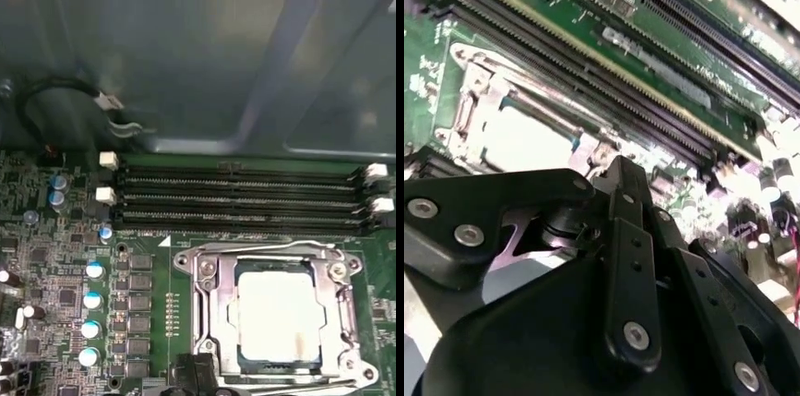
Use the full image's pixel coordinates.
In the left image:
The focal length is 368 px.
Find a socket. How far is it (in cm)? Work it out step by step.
Position in the image: (276, 313)
Endpoints: (193, 321), (355, 316)
Span in the image = √((355 − 193)² + (321 − 316)²) = 162 px
Physical span ≈ 8.3 cm
Distance = focal length × physical span / span in the image = 368 × 8.3 / 162 = 18.9 cm
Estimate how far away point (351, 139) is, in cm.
19.9
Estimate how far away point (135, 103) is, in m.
0.175
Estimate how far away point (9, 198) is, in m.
0.198
